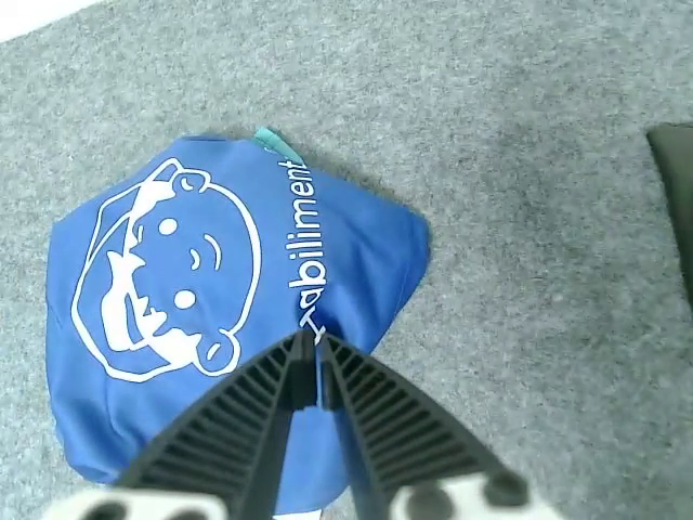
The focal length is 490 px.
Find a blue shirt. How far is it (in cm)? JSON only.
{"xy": [216, 271], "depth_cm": 26.9}
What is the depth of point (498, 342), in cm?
29.4
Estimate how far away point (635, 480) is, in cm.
26.7
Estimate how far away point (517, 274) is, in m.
0.298
